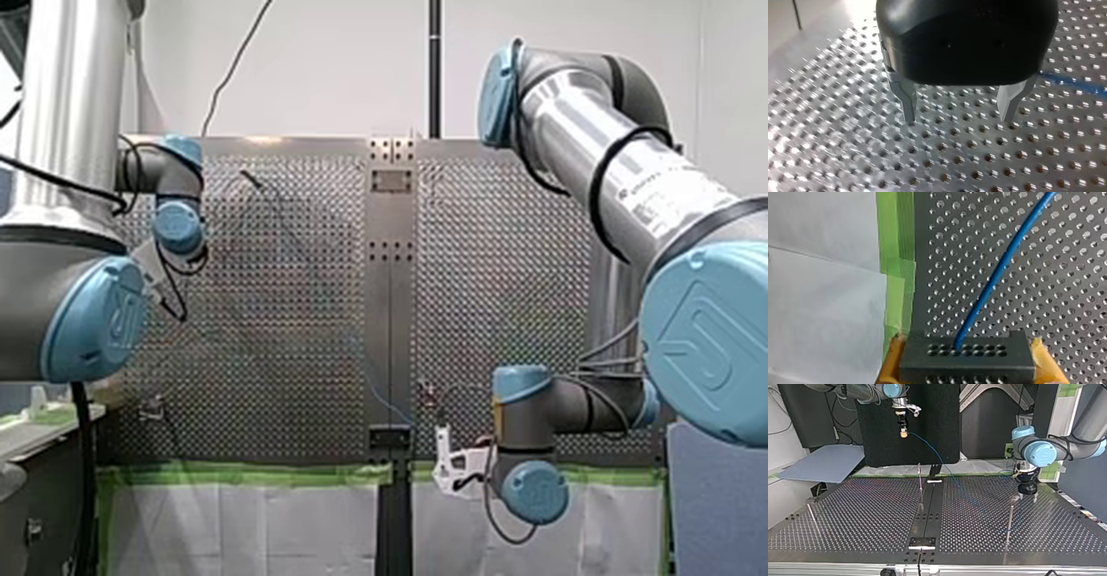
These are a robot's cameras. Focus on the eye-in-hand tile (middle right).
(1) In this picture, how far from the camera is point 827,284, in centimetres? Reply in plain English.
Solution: Looks like 55.8cm.
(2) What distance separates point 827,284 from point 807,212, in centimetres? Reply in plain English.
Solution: I get 10.6cm.
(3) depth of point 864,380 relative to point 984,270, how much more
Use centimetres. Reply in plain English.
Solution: Point 864,380 sits 12.7cm further back.
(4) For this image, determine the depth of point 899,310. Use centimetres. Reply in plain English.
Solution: Looks like 53.6cm.
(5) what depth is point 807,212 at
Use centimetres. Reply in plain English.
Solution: Approximately 51.9cm.
